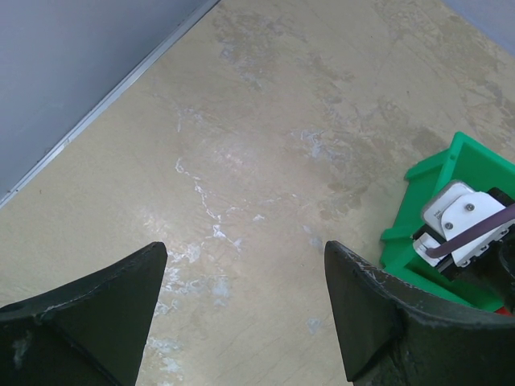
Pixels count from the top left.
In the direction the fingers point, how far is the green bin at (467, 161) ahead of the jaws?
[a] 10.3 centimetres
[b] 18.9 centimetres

[b]

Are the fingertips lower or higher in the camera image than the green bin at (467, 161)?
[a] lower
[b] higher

[a]

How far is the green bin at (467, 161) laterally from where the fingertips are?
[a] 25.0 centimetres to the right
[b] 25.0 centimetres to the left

[a]

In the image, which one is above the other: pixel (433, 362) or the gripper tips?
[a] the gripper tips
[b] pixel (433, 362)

[a]

